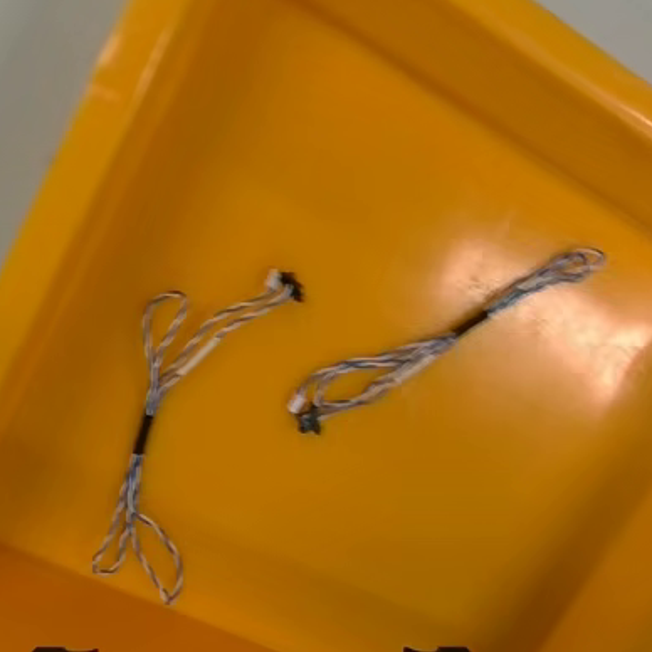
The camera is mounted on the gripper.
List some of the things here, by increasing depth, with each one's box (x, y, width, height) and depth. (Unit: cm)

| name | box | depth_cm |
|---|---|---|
| twisted wire cable bundle | [287, 249, 320, 185] | 30.2 |
| twisted wire cable bundle | [92, 271, 210, 334] | 30.6 |

